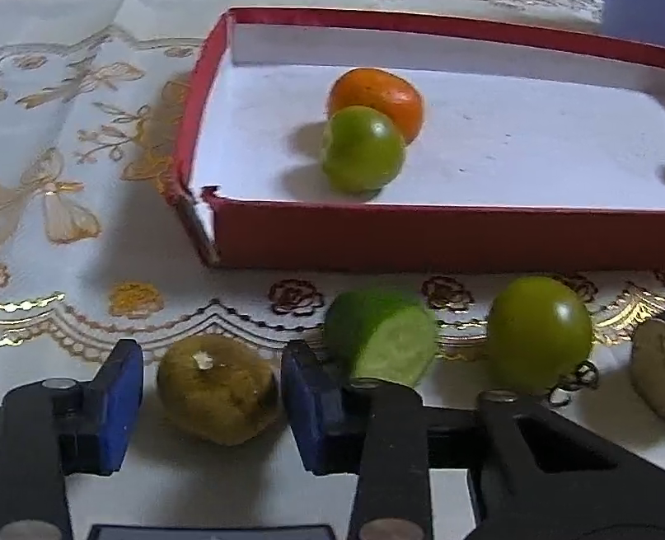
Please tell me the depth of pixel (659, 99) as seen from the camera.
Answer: 375 mm
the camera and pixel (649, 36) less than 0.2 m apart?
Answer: No
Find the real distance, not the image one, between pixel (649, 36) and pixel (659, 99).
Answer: 93 mm
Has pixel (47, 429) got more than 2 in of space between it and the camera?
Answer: Yes
